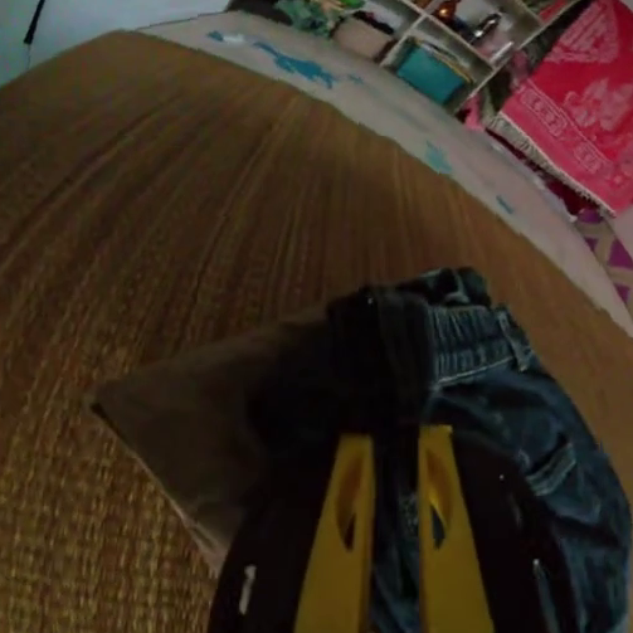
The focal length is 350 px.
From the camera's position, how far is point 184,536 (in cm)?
17.3

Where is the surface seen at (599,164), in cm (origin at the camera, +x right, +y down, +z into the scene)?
(145.4, -98.5, 155.2)

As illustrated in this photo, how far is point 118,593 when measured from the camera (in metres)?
0.144

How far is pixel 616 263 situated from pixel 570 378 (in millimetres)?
1623

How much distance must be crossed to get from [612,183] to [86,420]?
240.0 cm

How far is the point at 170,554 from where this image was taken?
6.62 inches

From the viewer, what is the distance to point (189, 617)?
148 millimetres

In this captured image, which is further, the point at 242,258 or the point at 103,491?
the point at 242,258

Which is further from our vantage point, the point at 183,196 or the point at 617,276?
the point at 617,276

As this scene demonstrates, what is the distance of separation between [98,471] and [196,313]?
137mm

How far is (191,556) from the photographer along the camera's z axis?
17.0 centimetres

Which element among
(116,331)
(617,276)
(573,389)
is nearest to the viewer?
(116,331)

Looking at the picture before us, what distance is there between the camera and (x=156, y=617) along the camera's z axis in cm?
14.2

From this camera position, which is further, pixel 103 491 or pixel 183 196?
pixel 183 196

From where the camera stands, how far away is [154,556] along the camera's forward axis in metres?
0.164

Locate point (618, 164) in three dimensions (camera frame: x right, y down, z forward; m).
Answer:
(1.570, -1.016, 1.514)

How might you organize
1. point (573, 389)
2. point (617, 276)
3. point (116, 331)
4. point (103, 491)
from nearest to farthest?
point (103, 491)
point (116, 331)
point (573, 389)
point (617, 276)

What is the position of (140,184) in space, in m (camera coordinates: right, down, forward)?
(-0.184, -0.144, 0.358)

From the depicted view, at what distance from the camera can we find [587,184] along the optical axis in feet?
5.353

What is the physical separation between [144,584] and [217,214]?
0.325m

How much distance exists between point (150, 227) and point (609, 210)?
7.615 feet

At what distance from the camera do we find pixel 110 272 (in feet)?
0.911

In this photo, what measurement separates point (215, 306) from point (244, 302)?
0.084 feet
